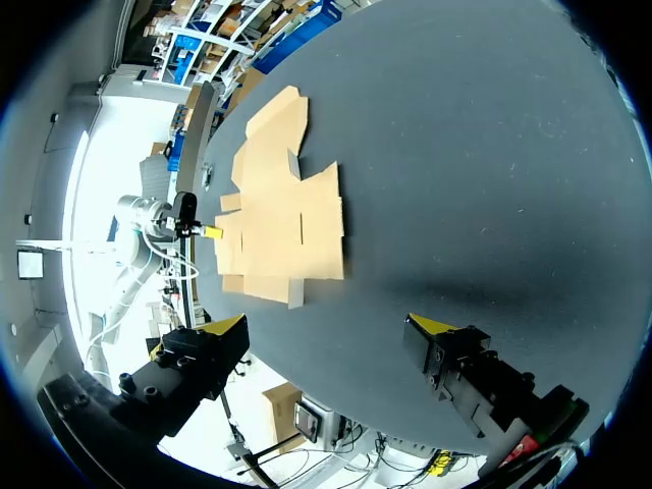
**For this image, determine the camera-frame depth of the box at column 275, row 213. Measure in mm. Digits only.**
326

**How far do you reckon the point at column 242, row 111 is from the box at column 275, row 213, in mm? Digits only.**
424

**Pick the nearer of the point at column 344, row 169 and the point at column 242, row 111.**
point at column 344, row 169

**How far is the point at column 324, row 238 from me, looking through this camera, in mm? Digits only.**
258

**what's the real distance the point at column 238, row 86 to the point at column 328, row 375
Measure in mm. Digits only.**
2777

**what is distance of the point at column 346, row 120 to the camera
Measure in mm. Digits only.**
245

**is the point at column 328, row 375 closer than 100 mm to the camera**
No

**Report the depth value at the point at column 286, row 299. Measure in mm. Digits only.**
304

